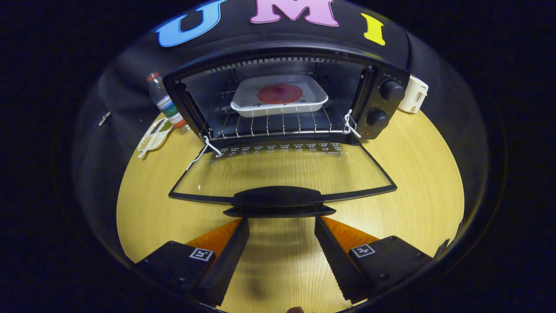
From where the camera is, is the spot at pixel (243, 156) the more distant one compared to the spot at pixel (331, 203)? Answer yes or no.
Answer: yes
What's the depth to the spot at pixel (196, 206)? (in centimeters)
Answer: 19.1 cm
hey which is further back, the spot at pixel (349, 152) or the spot at pixel (317, 188)
Answer: the spot at pixel (349, 152)
Find the distance between the spot at pixel (258, 129) and the camera. (in centimeters)
Answer: 21.5 cm
Camera-to-spot at pixel (376, 112) range? (in centimeters)
Answer: 16.7 cm
From the spot at pixel (331, 203), how far is the spot at pixel (376, 112)? (in centimeters)
Answer: 17.4 cm
